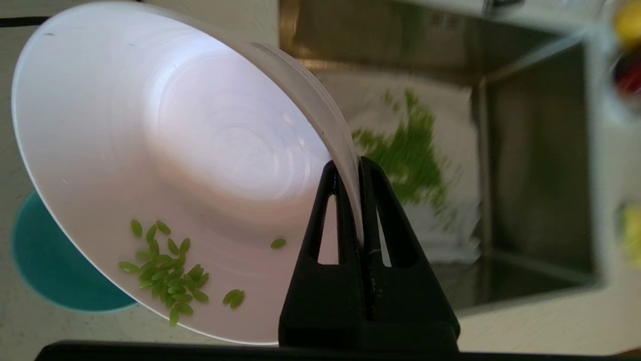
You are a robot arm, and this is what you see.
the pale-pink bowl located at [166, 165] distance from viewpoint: 15.5 cm
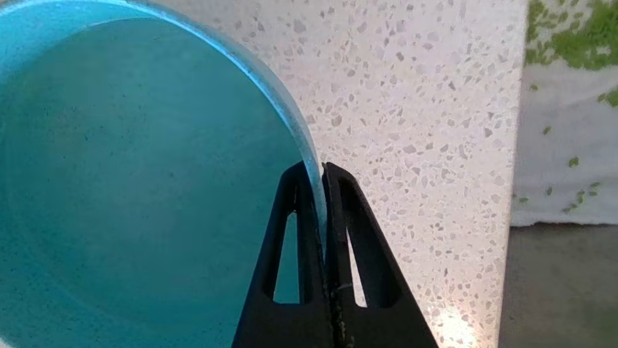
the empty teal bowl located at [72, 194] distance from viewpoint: 14.7 cm
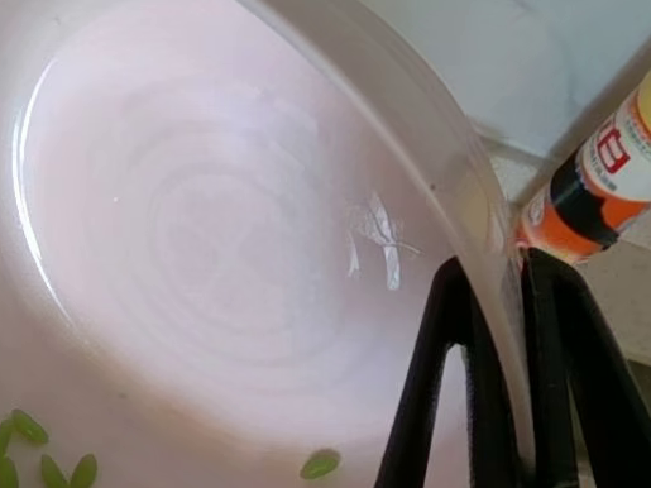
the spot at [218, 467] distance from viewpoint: 16.0 cm
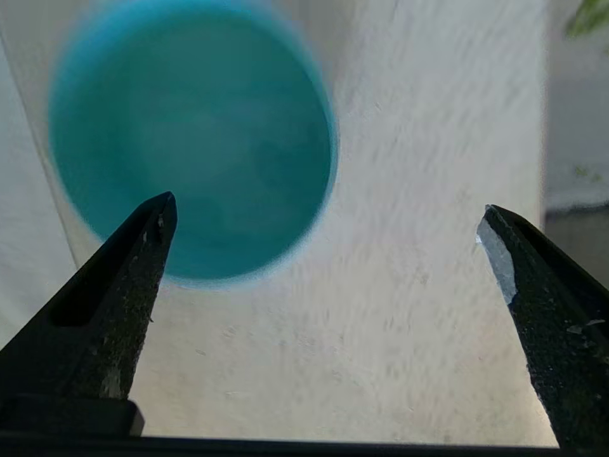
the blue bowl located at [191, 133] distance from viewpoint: 19.2 cm
